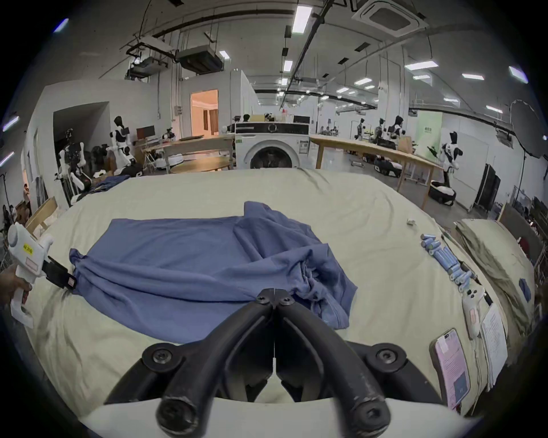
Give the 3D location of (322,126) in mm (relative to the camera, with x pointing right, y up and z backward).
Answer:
(2230, 4269, -6494)

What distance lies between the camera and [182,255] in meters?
0.285

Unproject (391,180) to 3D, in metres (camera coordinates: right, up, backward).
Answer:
(2.653, 0.872, -2.971)

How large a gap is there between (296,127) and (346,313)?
125.6 centimetres

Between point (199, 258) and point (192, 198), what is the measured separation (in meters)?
0.321

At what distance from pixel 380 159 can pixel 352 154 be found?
2.195 metres

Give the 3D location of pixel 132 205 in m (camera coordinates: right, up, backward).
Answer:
(-0.558, 0.052, -0.477)

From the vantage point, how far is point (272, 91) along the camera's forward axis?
19.845 feet

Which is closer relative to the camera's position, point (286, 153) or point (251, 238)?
point (251, 238)

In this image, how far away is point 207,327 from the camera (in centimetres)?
18.0

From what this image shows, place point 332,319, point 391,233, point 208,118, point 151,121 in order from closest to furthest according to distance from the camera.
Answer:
point 332,319, point 391,233, point 151,121, point 208,118

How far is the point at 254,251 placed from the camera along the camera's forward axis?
0.964ft

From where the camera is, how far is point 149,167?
3479 millimetres

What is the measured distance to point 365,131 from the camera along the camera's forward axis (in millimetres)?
5068

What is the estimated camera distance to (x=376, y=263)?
0.944 feet

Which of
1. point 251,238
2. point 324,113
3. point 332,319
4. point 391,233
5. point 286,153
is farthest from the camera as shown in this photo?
point 324,113

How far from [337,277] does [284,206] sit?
11.21 inches

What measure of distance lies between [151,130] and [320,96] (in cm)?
703.5

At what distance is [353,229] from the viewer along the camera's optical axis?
0.389 m

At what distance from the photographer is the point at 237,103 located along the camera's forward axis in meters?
4.800

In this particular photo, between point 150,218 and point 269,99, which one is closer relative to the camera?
point 150,218

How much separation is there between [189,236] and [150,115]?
20.946 feet

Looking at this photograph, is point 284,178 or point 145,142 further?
point 145,142
